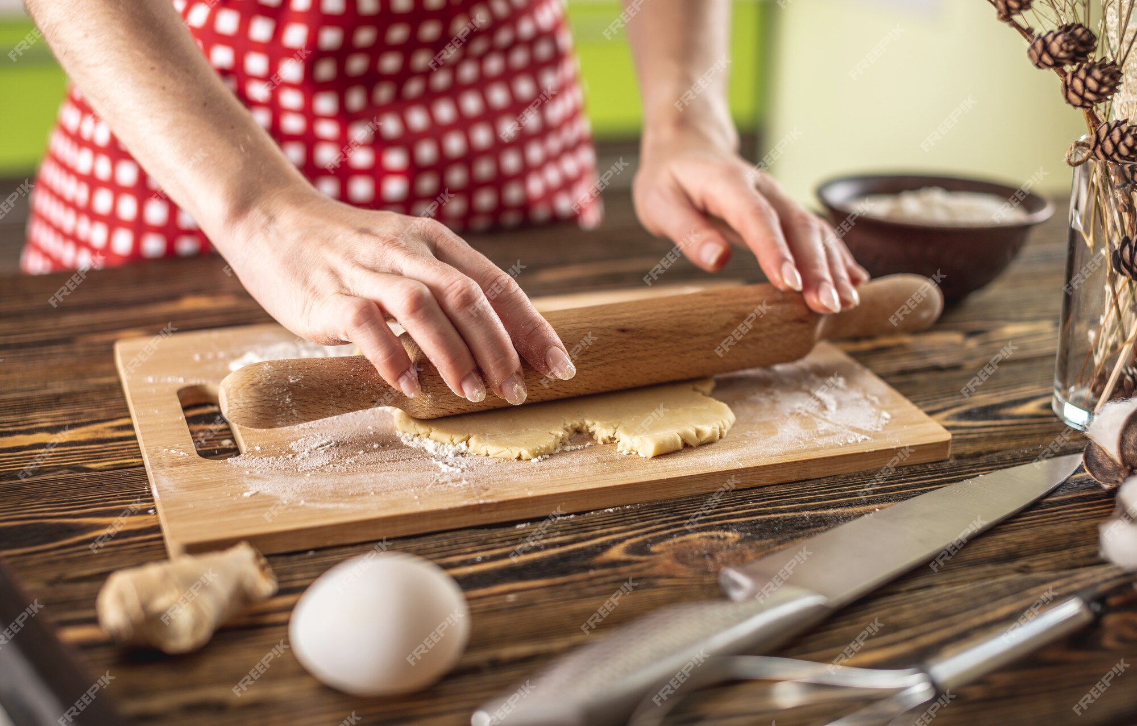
Which sits further from the lens, the white egg or the wooden rolling pin?
the wooden rolling pin
Now find how far the ginger root at (x=182, y=598) is from the white egg at (x=380, y=625).
~7.2 centimetres
Could you estimate how far the brown ceramic bowl is from the camera?
~78.2 centimetres
Can you tell how far the wooden cutting board is from the camera?
~59.3 centimetres
Give the depth of the raw dough at (x=591, y=415) relative to the camera.
~65.6 centimetres
Say the depth of the ginger root.
~50.6 centimetres
What's the range from the camera to the spot at pixel (x=1101, y=198)?
~61.4 centimetres
